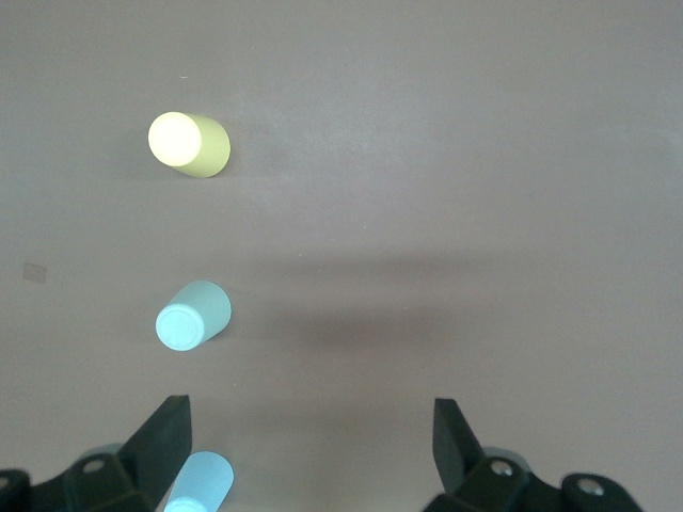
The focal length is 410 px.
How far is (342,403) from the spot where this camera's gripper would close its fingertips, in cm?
43.2

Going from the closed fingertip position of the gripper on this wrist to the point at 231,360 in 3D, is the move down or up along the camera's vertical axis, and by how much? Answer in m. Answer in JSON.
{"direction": "down", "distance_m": 0.080}

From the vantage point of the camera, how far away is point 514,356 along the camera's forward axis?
1.837 feet

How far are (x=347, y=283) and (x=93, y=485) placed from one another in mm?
451

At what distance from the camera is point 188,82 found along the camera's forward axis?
50.6 cm

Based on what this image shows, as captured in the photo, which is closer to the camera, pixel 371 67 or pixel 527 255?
pixel 371 67

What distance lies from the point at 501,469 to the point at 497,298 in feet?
1.553

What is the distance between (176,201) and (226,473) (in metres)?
0.381

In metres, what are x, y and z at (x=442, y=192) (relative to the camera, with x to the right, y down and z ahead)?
(0.125, -0.083, 0.526)

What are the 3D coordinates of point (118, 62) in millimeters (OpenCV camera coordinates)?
(-276, -240, 502)

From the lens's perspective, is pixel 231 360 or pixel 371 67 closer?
pixel 371 67

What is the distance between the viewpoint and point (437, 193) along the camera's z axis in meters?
0.526

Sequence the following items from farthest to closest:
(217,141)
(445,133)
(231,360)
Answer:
1. (231,360)
2. (445,133)
3. (217,141)

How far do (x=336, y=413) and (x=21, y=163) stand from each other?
0.525 m

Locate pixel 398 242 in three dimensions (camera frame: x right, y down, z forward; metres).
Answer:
(0.070, -0.019, 0.536)

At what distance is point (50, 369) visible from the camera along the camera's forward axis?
565mm

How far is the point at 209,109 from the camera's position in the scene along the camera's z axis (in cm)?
51.1

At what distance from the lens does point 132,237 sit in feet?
1.759

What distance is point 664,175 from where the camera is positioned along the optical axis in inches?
20.54

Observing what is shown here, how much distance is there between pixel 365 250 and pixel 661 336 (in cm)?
42.0

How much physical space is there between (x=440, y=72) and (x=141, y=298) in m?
0.482

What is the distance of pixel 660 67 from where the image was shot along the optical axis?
0.502m

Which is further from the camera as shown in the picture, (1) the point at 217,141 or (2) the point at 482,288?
(2) the point at 482,288

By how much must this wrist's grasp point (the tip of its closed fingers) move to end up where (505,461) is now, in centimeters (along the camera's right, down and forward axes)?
(5.3, -0.6, -5.6)

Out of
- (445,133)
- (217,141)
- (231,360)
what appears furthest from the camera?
(231,360)

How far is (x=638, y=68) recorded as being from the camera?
50.2 centimetres

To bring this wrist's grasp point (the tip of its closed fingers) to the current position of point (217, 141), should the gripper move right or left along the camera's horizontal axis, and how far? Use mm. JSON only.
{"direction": "left", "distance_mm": 138}
